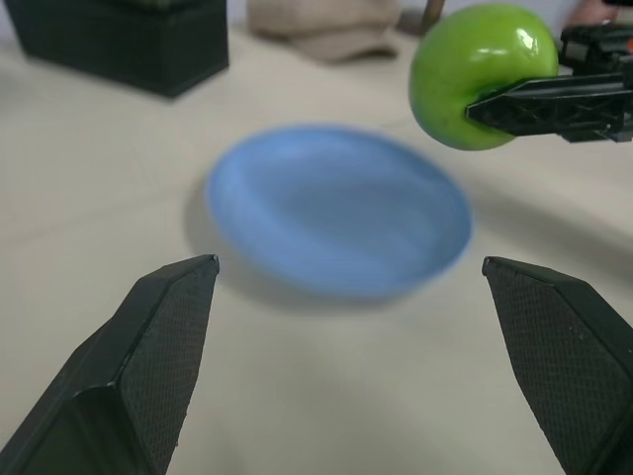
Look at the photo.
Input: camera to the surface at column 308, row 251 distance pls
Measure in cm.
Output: Somewhere near 25.4 cm.
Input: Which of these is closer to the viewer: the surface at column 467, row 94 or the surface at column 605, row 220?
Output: It looks like the surface at column 467, row 94 is nearer.
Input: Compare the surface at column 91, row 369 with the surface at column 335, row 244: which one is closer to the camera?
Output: the surface at column 91, row 369
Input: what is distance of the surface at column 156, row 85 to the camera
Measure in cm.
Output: Close to 39.7 cm.
